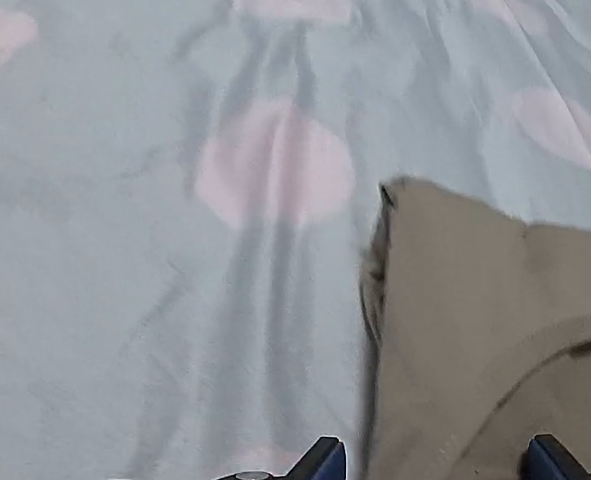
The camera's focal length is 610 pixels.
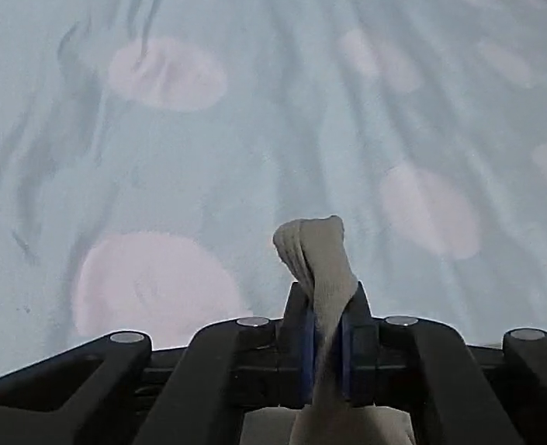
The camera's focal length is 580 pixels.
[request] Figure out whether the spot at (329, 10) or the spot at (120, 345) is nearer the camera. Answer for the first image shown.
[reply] spot at (120, 345)
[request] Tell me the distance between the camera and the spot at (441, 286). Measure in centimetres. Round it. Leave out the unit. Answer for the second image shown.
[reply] 30
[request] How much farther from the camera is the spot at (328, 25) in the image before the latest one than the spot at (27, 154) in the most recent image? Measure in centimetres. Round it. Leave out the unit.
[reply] 8
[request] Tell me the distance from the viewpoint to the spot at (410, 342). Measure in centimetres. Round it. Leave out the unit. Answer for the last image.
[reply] 10
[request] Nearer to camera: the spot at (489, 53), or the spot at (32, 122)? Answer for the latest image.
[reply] spot at (32, 122)
